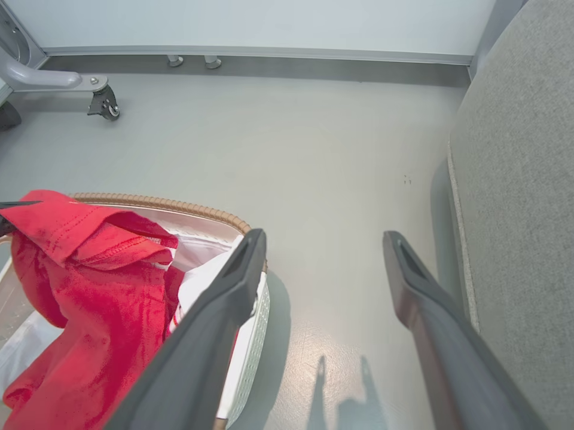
**Question:** Let me know whether the surface at x=131, y=174 is farther from the camera than 300 millimeters. Answer yes or no.
**Answer:** Yes.

**Question:** Camera distance of the surface at x=79, y=25?
**Answer:** Around 619 millimeters.

**Question:** What depth would a depth sensor at the camera report for the surface at x=455, y=28?
**Answer:** Around 485 millimeters.

**Question:** In terms of depth, which comes first from the camera: the surface at x=509, y=65 or the surface at x=272, y=268?
**Answer:** The surface at x=509, y=65.

**Question:** What distance is the surface at x=336, y=301 from the camera at?
**Answer:** Around 399 millimeters.

**Question:** Compute the depth of the surface at x=426, y=223 in camera coordinates.
**Answer:** Around 441 millimeters.

